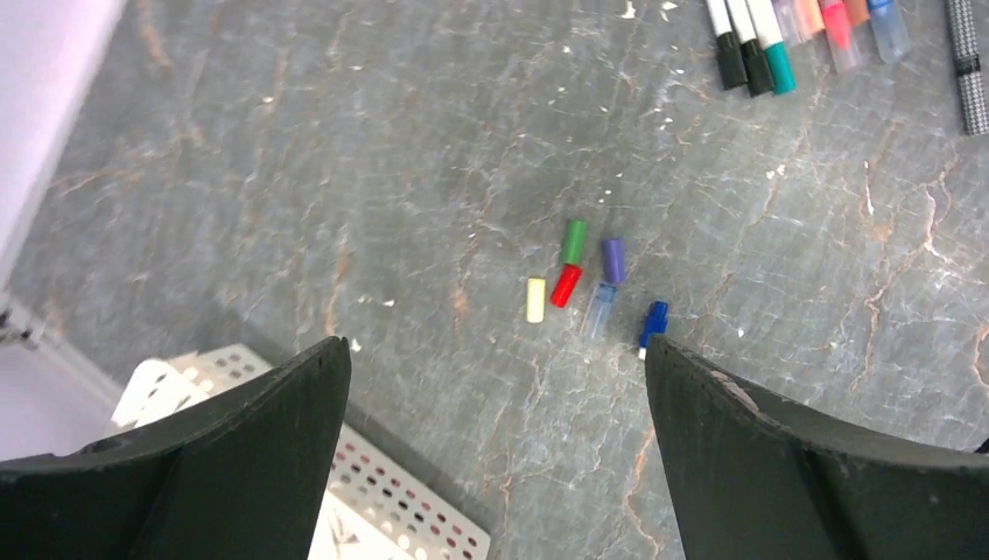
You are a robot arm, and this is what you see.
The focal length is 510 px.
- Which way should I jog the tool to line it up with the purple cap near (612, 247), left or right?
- right
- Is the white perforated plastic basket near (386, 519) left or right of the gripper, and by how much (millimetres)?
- 78 millimetres to the left
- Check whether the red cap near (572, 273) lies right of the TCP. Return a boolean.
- true
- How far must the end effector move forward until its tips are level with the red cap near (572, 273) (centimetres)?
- 14.7 centimetres
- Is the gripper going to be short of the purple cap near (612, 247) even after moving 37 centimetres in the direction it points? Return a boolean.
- false
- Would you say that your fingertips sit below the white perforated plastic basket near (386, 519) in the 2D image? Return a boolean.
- false
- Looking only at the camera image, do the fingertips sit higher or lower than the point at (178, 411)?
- higher
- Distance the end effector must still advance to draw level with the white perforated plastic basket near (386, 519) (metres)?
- 0.014 metres
